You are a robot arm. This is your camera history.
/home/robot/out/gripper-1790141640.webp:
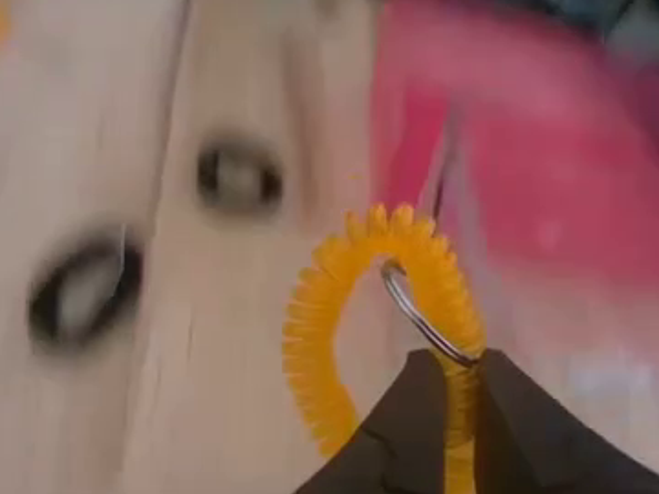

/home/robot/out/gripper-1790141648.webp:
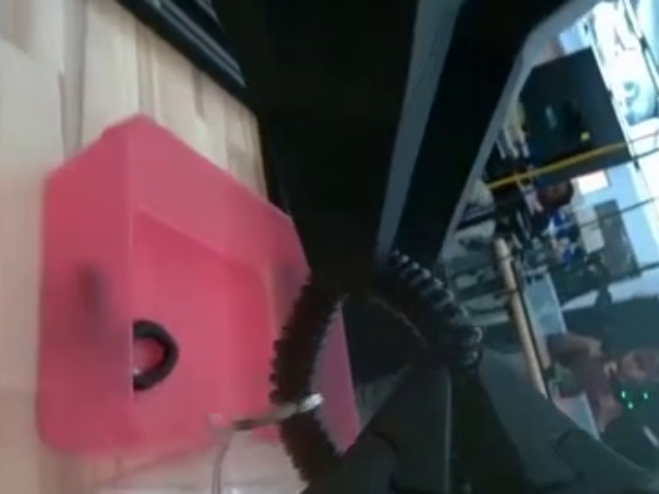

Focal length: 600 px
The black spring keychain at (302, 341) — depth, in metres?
0.114 m

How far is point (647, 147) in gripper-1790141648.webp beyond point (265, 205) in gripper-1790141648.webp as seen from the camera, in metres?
3.400 m

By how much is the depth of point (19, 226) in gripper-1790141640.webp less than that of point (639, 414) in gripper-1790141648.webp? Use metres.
3.051 m

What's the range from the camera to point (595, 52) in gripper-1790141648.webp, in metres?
2.920 m

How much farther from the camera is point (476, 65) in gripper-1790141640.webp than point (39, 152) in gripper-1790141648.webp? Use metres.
0.064 m

